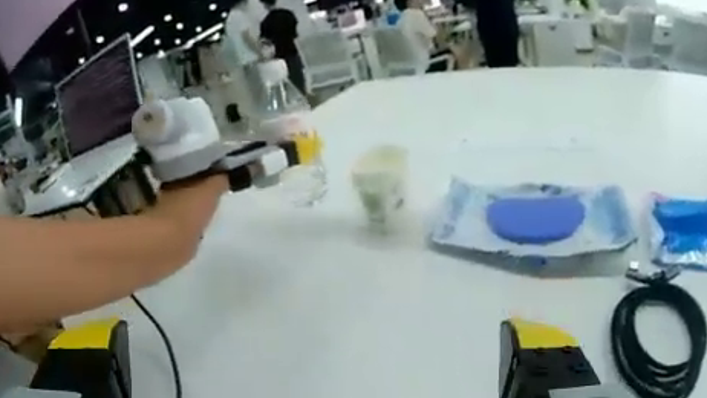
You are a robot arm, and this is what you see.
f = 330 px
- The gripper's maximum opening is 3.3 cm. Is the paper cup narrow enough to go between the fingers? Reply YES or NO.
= NO.
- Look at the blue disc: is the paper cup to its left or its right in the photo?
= left
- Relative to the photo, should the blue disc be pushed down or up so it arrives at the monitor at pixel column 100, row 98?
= up
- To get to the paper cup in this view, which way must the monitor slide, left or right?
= right
